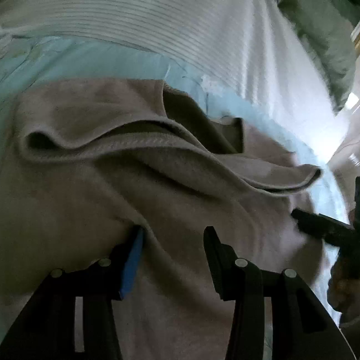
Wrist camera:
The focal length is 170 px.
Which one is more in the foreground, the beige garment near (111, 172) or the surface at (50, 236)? surface at (50, 236)
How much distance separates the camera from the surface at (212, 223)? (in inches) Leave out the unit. 5.8
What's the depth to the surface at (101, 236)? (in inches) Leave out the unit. 4.0
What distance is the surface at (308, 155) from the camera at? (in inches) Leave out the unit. 18.2
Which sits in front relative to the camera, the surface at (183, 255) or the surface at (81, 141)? surface at (81, 141)
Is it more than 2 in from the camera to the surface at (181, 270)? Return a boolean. True
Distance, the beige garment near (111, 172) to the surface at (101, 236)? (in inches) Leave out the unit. 2.0
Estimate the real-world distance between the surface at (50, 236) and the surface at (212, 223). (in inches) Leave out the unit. 5.1
